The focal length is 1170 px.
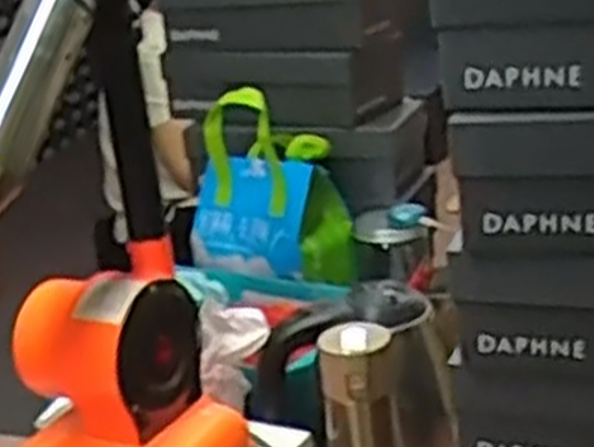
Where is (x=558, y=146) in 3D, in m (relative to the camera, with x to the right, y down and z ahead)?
(0.167, -0.049, 0.755)

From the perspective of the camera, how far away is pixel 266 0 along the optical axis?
1.550m

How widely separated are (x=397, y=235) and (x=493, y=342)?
2.076 ft

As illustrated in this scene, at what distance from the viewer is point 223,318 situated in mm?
1134

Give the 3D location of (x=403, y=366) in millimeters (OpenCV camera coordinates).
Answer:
(107, 143, 1172)

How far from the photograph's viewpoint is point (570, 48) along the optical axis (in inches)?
28.63

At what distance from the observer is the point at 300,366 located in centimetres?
115.3

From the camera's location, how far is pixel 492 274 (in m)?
0.796

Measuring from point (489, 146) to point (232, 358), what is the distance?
457 mm

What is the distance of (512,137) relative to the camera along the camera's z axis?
762mm

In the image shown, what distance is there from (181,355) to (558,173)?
1.346ft

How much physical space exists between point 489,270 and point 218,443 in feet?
1.169

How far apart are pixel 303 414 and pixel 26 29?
52.2cm

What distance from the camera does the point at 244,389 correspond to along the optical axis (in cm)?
116.9

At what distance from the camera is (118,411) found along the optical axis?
3.151 feet

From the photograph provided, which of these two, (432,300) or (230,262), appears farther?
(230,262)

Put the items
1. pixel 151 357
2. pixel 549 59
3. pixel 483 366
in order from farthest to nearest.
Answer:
pixel 151 357
pixel 483 366
pixel 549 59

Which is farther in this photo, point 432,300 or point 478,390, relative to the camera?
point 432,300

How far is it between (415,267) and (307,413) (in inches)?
13.39

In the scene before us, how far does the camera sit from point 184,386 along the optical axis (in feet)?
3.396

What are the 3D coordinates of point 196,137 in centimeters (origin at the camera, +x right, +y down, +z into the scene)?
(-13.4, -11.4, 156.4)

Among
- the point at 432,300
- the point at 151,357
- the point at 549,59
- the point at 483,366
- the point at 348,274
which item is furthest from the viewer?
the point at 348,274

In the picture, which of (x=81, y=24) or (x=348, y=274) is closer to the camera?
(x=81, y=24)
